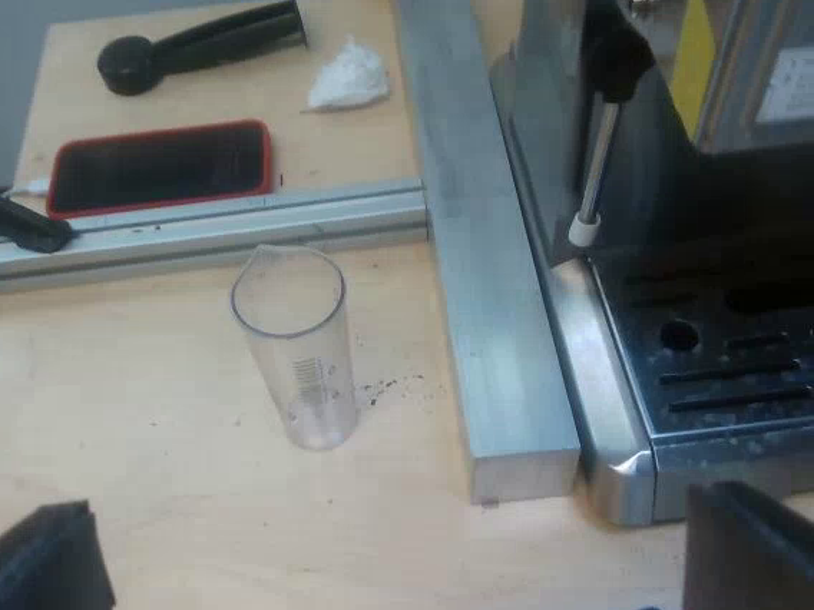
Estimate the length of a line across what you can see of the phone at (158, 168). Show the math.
True span ≈ 15.2 cm
Edges: (49, 182), (272, 154)
Apparent span = √((272 - 49)² + (182 - 154)²) = 225 px
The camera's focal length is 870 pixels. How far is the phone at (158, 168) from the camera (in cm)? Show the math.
Distance = focal length · true span / apparent span = 870 · 15.2 / 225 = 58.8 cm
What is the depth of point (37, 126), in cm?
65.1
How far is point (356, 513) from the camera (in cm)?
44.7
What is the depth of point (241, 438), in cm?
47.9
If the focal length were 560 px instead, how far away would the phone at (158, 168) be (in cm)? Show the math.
Distance = focal length · true span / apparent span = 560 · 15.2 / 225 = 37.8 cm
